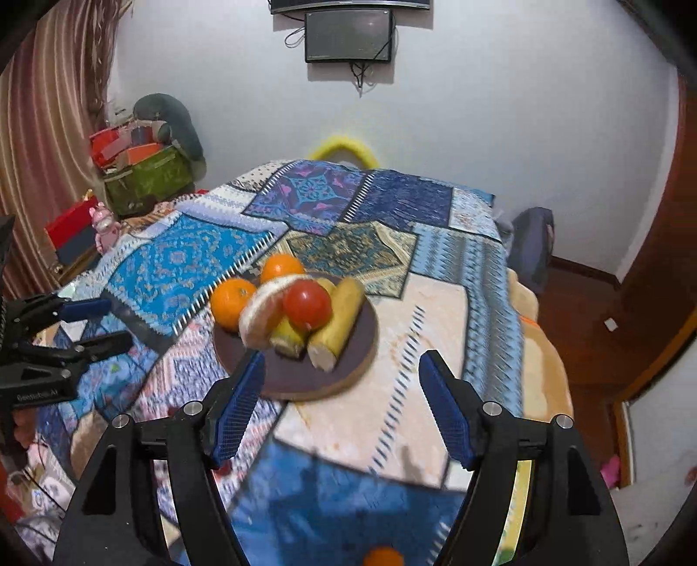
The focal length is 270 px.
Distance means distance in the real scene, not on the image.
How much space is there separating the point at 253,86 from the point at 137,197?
2.879 feet

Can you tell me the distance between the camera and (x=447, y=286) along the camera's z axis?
1.264 ft

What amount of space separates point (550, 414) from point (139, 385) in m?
0.512

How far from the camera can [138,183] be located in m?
1.071

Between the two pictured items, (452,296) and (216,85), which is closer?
(452,296)

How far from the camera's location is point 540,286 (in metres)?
1.091

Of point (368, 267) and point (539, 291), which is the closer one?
point (368, 267)

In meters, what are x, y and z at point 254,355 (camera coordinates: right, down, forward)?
(-0.036, 0.028, 0.105)

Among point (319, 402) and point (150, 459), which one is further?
point (319, 402)

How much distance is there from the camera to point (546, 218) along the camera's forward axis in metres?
1.021

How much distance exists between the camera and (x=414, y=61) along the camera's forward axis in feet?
2.813

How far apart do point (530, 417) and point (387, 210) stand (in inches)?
17.16

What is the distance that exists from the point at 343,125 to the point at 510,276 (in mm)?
1123

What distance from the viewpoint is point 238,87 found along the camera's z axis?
1071mm

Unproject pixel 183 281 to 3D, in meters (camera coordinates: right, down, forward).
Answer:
(-0.247, -0.012, 0.374)

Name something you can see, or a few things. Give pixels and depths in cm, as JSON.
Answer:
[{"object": "fruit plate", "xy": [366, 344], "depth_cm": 28.9}]

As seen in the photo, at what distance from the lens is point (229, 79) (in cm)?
103.8

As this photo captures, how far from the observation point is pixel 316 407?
0.248m
